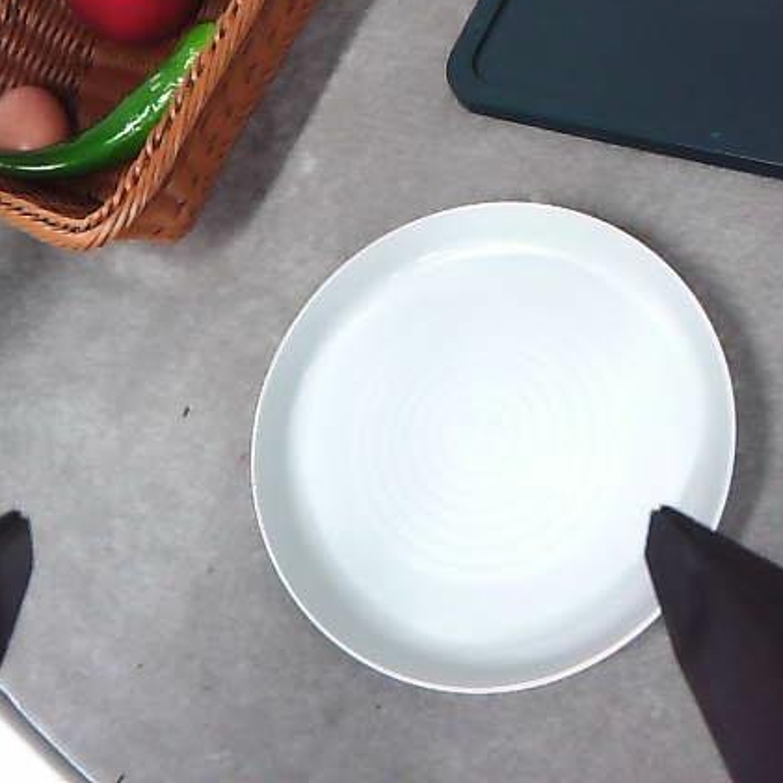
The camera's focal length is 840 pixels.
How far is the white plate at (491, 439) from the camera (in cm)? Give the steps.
Real size ≈ 18.3 cm
Edge pixels: (349, 655), (631, 237)
Size in pixels = √((631 − 349)² + (655 − 237)²) = 504 px
Distance from the camera = focal length × real size / size in pixels = 840 × 18.3 / 504 = 30.5 cm
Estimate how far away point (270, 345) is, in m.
0.391
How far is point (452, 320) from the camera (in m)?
0.346
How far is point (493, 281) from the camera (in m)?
0.343
